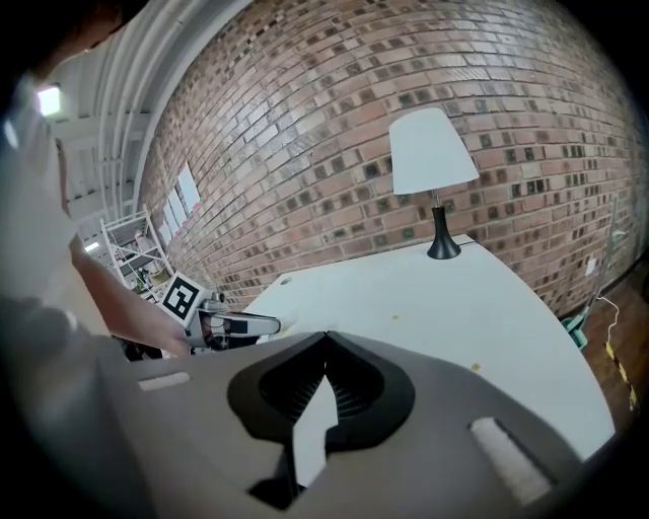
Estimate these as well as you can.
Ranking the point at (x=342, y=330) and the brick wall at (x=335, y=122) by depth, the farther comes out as the brick wall at (x=335, y=122).
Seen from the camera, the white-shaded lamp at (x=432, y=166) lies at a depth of 0.244 m.
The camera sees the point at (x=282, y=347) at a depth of 0.080 m.
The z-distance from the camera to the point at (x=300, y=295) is 0.486 m.
